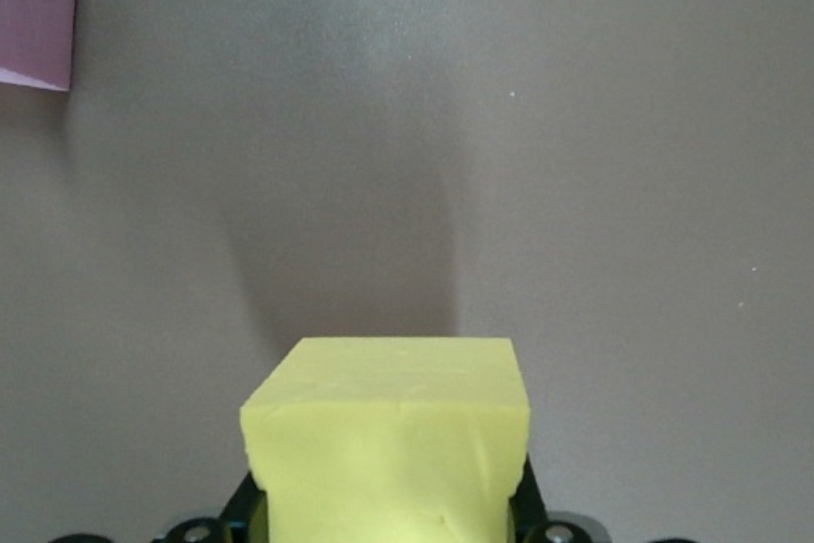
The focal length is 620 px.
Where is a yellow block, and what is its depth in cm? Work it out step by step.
Pixel: (387, 440)
Edge pixels: (266, 489), (513, 489)
Size in pixels = 513 - 266 = 247 px
Real size ≈ 5.4 cm
Depth = focal length * real size / size in pixels = 620 * 5.4 / 247 = 13.6 cm
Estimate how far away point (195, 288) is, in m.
0.228
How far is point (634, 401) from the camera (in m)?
0.248
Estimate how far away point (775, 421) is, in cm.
25.4
